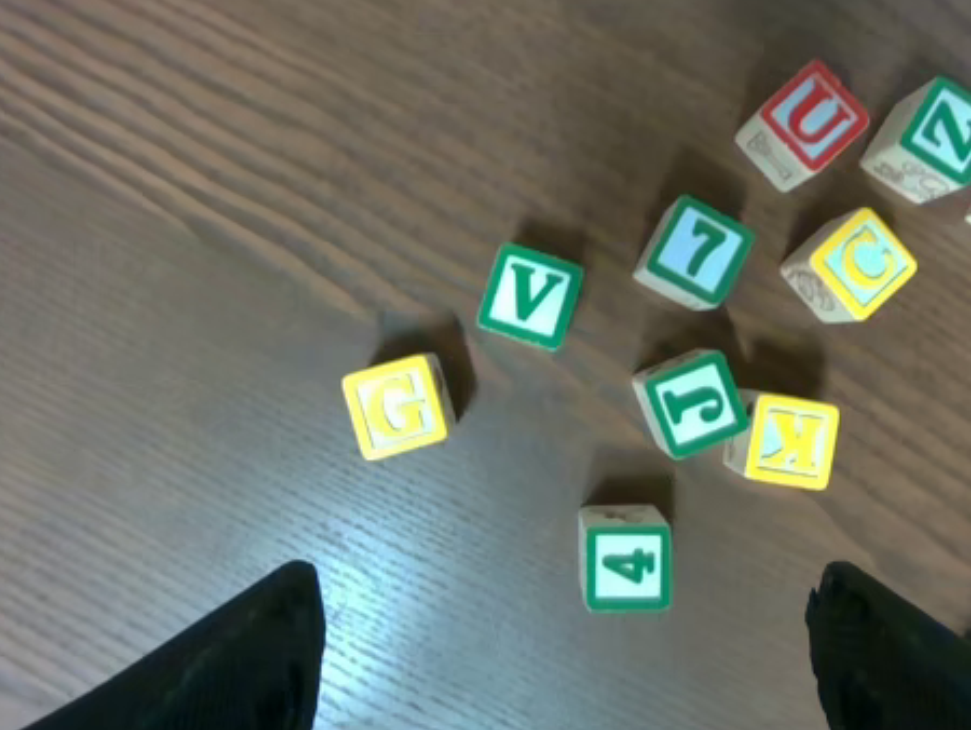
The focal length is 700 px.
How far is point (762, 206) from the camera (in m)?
0.275
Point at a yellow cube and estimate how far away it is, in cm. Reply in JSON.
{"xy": [395, 389], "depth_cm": 24.0}
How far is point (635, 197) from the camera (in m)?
0.273
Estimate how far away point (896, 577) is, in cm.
27.9
